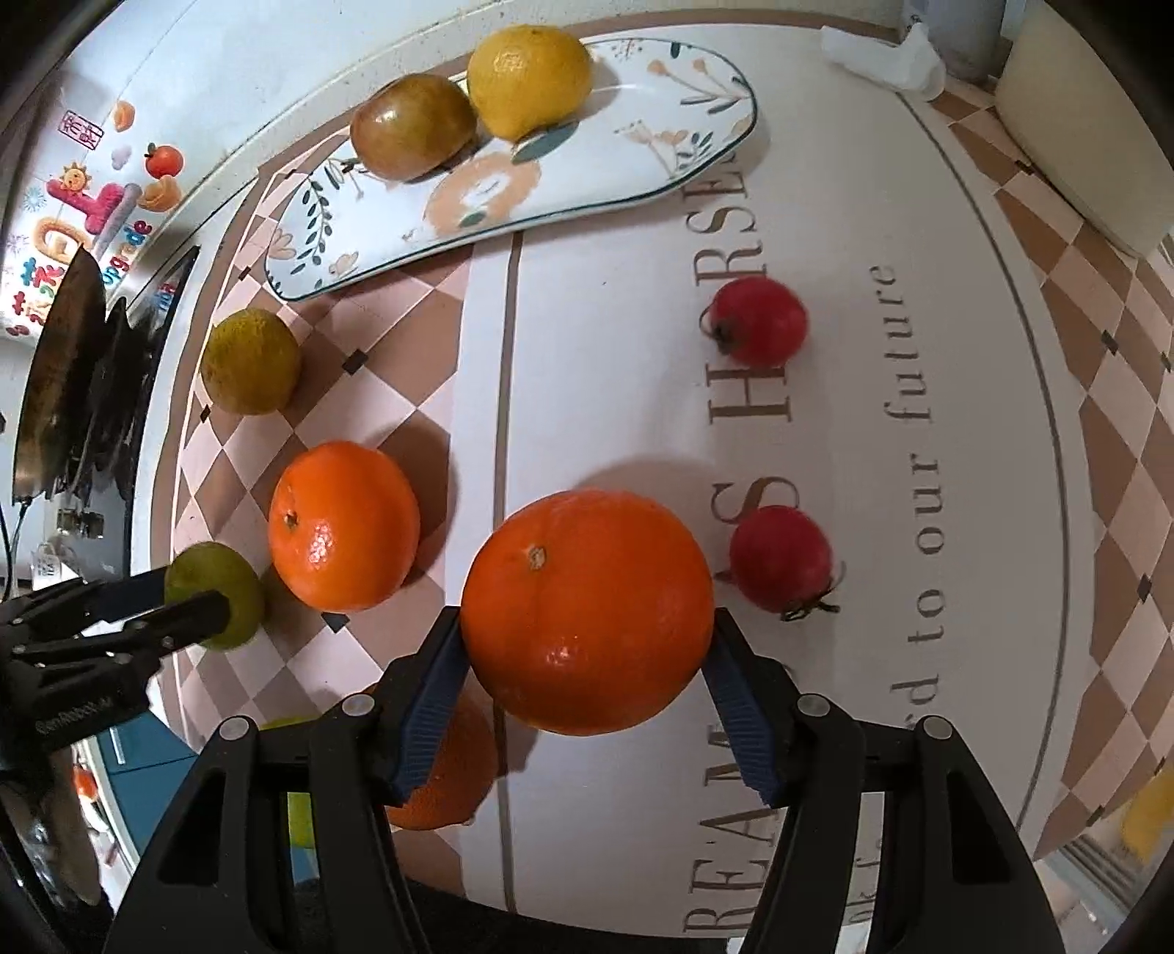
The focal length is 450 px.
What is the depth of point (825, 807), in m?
0.05
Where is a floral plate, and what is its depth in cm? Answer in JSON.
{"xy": [629, 150], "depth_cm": 16.0}
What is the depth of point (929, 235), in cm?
12.7
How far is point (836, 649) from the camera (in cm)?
12.4
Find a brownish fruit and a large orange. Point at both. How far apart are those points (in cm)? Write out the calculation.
Brownish fruit: at (401, 147), depth ≈ 15.7 cm
Large orange: at (588, 594), depth ≈ 8.7 cm
Difference across the image ≈ 20.9 cm
Depth difference = 15.7 - 8.7 = 7.0 cm
Total distance = √(difference across the image² + depth difference²) = √(20.9² + 7.0²) = 22.0 cm
